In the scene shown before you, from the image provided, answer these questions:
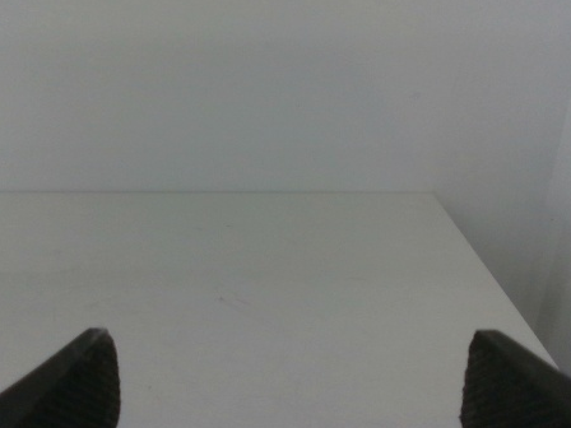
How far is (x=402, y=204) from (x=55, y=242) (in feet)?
1.193

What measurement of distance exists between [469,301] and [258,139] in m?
0.287

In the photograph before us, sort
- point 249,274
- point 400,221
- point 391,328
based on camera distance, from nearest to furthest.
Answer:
1. point 391,328
2. point 249,274
3. point 400,221

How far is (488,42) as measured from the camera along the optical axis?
61.5cm

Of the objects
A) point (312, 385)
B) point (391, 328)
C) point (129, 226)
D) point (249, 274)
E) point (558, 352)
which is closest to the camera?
point (312, 385)

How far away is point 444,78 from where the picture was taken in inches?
24.69

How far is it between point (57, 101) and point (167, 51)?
0.420ft

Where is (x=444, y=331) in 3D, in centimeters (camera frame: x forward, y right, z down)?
(43.6, 11.8, 8.8)

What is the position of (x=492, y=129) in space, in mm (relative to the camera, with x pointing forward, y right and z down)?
(658, 232, -95)

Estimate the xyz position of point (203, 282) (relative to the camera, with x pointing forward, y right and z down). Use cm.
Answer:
(48.0, -6.9, 5.7)

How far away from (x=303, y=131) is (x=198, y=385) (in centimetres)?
34.6

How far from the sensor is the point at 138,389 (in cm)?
36.2

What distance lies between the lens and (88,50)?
579 mm

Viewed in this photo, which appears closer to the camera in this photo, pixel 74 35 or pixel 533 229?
pixel 74 35

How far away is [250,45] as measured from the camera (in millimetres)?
593

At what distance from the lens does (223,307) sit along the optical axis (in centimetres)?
44.7

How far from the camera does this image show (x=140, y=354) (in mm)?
392

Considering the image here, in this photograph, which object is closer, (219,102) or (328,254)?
(328,254)

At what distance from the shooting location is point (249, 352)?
400 millimetres

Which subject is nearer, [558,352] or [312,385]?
[312,385]

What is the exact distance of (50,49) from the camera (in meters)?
0.576

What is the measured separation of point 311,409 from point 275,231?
23.9cm

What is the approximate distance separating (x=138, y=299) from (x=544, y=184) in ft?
1.629
